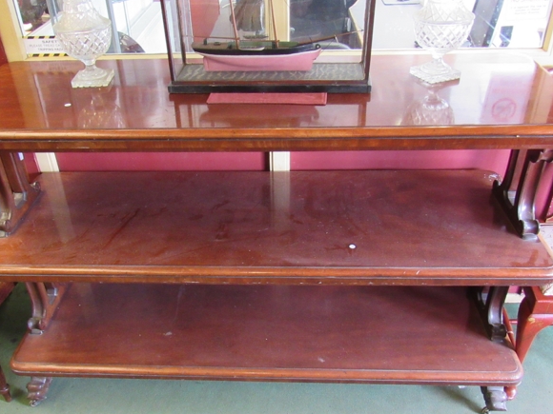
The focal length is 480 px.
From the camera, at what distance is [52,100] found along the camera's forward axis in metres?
1.30

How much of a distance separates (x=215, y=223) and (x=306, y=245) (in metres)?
0.30

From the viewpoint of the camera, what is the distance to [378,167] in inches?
70.2

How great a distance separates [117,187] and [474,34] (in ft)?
4.24

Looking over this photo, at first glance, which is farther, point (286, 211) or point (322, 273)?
point (286, 211)

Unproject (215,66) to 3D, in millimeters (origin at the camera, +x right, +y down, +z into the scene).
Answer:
(-169, -386, 1329)

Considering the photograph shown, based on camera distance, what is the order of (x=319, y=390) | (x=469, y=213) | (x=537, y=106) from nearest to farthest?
(x=537, y=106)
(x=469, y=213)
(x=319, y=390)

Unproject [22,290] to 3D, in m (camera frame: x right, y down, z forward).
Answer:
(-1.21, 0.40, 2.25)

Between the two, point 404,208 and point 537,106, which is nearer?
point 537,106

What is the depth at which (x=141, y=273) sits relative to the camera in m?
1.30

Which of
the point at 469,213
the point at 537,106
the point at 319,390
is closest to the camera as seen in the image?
the point at 537,106

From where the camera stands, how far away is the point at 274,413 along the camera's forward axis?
5.61ft

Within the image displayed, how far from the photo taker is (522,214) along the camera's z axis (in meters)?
1.38

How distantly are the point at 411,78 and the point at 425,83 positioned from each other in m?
0.05

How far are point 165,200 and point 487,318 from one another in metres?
1.13

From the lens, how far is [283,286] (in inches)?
71.4

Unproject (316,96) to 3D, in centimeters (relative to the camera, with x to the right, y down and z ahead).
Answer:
(10, -29, 127)

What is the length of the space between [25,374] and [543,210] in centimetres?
198

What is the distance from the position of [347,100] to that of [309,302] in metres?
0.78

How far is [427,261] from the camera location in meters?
1.30

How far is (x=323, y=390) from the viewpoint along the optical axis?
5.86 ft

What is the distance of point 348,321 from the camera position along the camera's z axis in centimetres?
167
